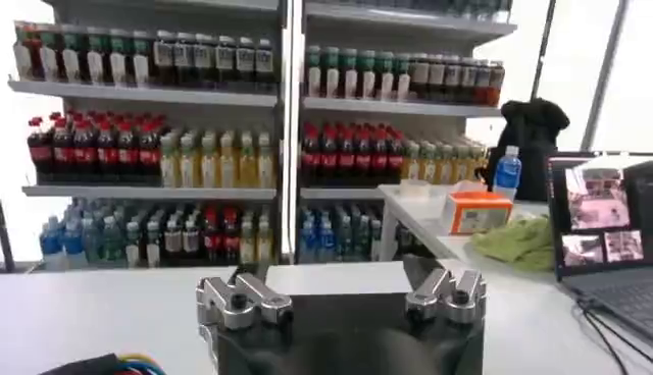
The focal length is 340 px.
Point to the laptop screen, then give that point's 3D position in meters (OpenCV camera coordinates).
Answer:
(602, 208), at (0.543, 0.029, 0.666)

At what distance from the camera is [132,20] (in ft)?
4.654

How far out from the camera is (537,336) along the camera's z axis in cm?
48.0

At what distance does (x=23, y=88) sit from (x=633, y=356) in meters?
1.704

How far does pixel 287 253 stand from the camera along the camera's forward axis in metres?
1.311

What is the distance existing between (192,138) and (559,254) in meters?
1.212

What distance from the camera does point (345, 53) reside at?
130.9 centimetres

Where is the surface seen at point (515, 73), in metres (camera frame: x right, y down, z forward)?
(1.045, -0.676, 1.890)

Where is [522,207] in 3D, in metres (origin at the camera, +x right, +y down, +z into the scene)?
(0.629, 0.045, 1.097)

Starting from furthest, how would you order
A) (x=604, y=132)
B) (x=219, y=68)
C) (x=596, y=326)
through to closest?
(x=604, y=132) > (x=219, y=68) > (x=596, y=326)

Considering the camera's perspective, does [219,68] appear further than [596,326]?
Yes

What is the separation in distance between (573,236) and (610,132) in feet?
6.803

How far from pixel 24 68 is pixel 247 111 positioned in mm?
789

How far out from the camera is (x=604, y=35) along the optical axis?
2068 millimetres

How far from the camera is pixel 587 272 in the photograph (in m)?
0.644

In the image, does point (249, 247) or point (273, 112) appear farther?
point (273, 112)

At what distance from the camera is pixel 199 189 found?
4.212 feet

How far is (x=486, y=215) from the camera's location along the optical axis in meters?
0.826
